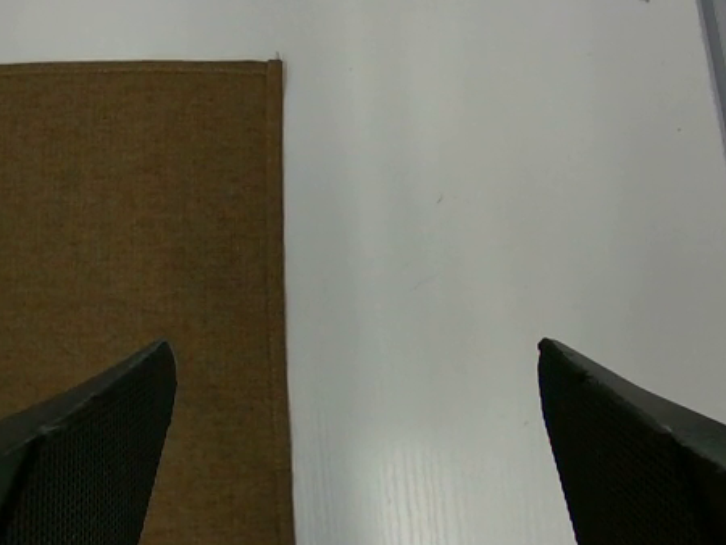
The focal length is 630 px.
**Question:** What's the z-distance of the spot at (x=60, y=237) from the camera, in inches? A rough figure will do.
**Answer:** 14

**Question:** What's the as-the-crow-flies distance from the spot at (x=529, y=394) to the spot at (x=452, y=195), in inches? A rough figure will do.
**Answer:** 5

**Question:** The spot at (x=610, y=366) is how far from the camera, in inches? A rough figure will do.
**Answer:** 14

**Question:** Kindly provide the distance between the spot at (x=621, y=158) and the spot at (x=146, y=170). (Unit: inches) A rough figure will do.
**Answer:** 11

